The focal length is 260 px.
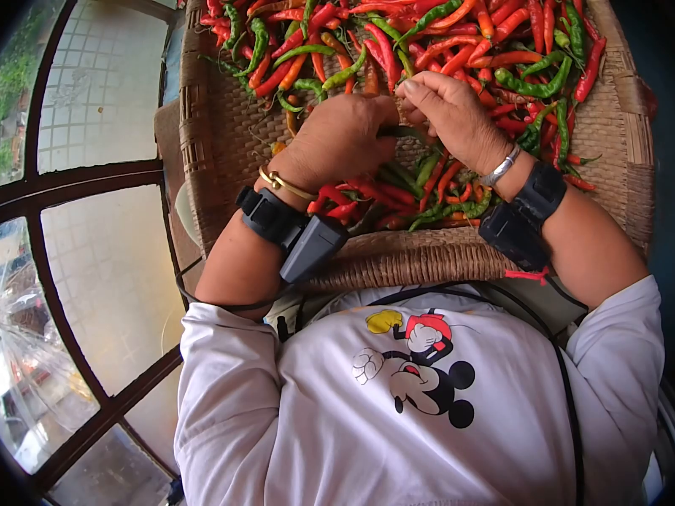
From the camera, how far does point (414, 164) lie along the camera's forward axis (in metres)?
0.305

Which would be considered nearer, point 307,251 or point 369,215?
point 307,251

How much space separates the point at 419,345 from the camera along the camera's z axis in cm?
20.2

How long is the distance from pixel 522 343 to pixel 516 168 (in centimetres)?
15.1

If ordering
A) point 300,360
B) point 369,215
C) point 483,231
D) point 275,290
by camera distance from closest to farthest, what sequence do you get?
point 483,231 < point 300,360 < point 275,290 < point 369,215

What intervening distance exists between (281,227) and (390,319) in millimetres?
129

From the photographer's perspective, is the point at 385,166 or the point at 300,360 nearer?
the point at 300,360

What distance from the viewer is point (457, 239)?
0.888 ft

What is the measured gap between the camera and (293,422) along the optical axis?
0.155 meters

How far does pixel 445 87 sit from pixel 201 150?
282mm

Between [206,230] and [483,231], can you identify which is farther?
[206,230]

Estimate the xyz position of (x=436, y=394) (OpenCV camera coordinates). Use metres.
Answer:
(0.072, 0.106, 0.162)

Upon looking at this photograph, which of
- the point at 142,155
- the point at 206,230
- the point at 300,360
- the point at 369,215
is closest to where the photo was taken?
the point at 300,360

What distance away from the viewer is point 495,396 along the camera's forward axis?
0.143 meters

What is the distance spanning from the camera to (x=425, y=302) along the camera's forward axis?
10.81 inches

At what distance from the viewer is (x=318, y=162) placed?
20.4 centimetres

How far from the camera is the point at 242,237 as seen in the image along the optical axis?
0.219 metres

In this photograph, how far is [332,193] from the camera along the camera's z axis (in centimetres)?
31.9

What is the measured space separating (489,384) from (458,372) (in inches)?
1.11

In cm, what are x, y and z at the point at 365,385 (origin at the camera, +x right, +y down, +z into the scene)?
(1.9, 9.5, 16.8)

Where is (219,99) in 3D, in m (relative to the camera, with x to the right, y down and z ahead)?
(-0.164, -0.208, 0.283)

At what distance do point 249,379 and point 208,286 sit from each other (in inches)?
4.01

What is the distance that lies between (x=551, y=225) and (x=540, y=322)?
0.446 ft
